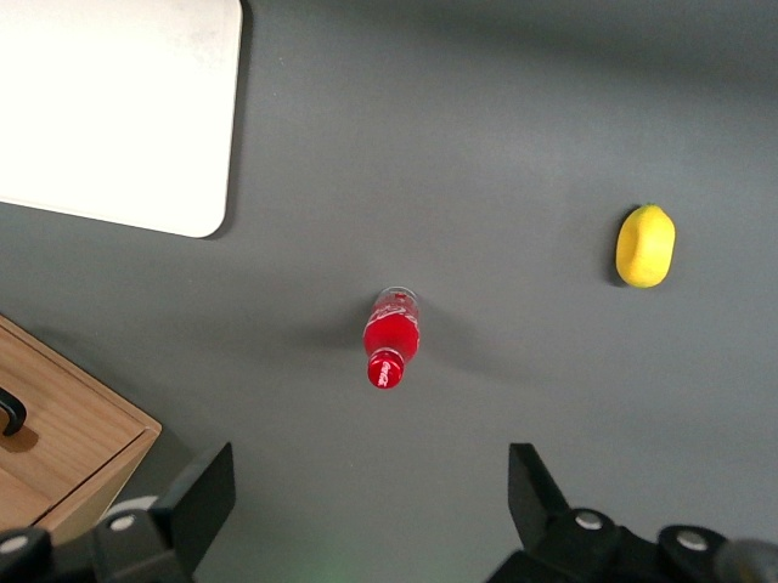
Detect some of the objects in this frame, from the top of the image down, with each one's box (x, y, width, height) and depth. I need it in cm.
1. white rectangular board: [0, 0, 242, 237]; 50.8 cm
2. yellow lemon: [616, 204, 60, 84]; 46.2 cm
3. red soda bottle: [363, 287, 56, 102]; 41.3 cm
4. wooden drawer box: [0, 317, 160, 226]; 50.1 cm

